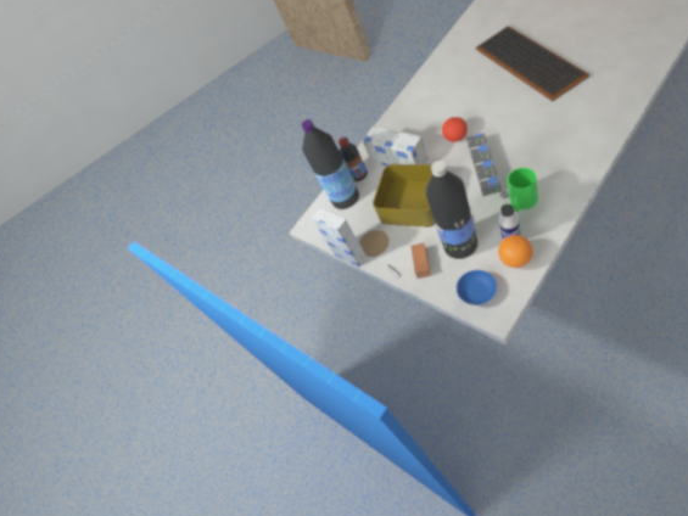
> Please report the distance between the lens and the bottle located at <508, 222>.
It's roughly 4.3 feet from the lens.
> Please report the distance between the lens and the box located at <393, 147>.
It's roughly 5.1 feet from the lens.
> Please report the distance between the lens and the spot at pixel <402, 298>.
It's roughly 7.1 feet from the lens.
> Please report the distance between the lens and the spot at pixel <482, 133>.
It's roughly 5.1 feet from the lens.
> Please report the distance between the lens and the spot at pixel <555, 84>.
It's roughly 5.2 feet from the lens.
